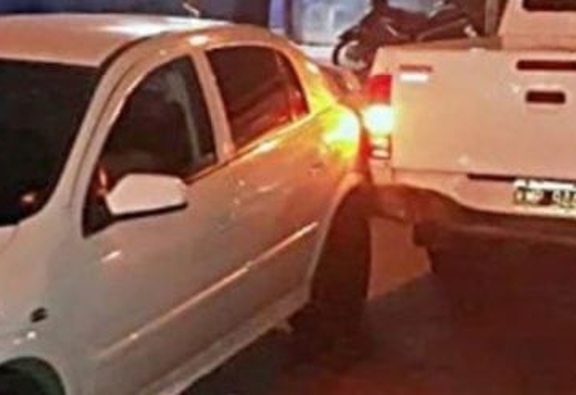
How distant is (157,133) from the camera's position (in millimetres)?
6541

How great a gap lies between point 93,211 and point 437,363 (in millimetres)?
2850

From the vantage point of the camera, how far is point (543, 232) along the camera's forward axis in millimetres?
8290

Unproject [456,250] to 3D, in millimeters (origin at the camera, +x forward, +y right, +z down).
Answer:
(10084, 944, 296)

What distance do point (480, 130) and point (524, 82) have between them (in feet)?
1.02

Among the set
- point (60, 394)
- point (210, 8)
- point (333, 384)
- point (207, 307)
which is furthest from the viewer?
point (210, 8)

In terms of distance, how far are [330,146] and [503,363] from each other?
1.34 metres

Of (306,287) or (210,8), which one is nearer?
(306,287)

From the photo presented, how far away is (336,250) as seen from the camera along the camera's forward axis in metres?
8.24

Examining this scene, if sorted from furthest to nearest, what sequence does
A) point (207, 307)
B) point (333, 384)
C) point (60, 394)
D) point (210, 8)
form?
point (210, 8)
point (333, 384)
point (207, 307)
point (60, 394)

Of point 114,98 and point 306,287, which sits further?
point 306,287

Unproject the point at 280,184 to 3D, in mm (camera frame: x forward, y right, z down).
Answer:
(7328, -30, -52)

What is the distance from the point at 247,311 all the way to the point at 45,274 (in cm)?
169

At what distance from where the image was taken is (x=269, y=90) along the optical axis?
759 centimetres

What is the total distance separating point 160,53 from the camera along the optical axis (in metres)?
6.68

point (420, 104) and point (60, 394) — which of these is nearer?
point (60, 394)

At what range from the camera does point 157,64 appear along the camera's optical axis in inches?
261

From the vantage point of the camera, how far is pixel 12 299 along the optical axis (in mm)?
5395

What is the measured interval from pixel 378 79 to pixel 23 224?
11.1 ft

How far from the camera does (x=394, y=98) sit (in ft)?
28.3

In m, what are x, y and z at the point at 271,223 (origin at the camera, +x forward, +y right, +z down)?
(7.26, -0.07, 0.10)

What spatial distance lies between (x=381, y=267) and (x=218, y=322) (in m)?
3.71

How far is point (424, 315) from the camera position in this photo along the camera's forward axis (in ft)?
30.4
